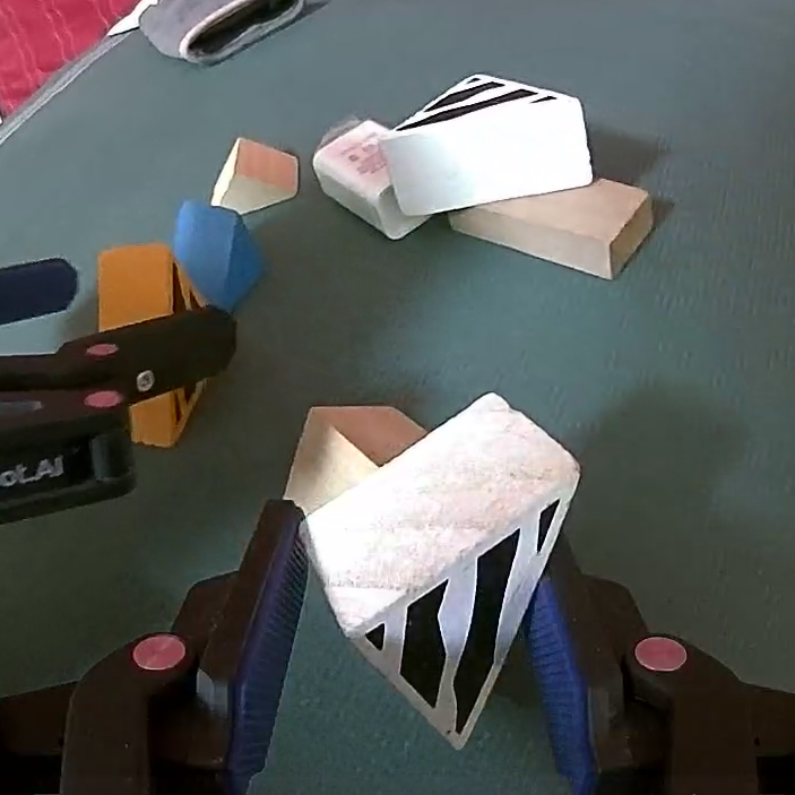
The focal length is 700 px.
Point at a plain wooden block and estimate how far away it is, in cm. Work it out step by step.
Location: (261, 176)
Edges: (222, 168), (295, 194)
Size in the image = sqrt((295 - 222)^2 + (194 - 168)^2) = 77 px
True size ≈ 3.0 cm
Distance from the camera = focal length * true size / size in the image = 700 * 3.0 / 77 = 27.3 cm
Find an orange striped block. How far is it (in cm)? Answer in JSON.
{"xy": [141, 284], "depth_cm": 18.9}
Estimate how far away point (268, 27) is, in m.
0.413
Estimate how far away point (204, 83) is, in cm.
39.4
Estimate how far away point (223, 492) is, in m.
0.178
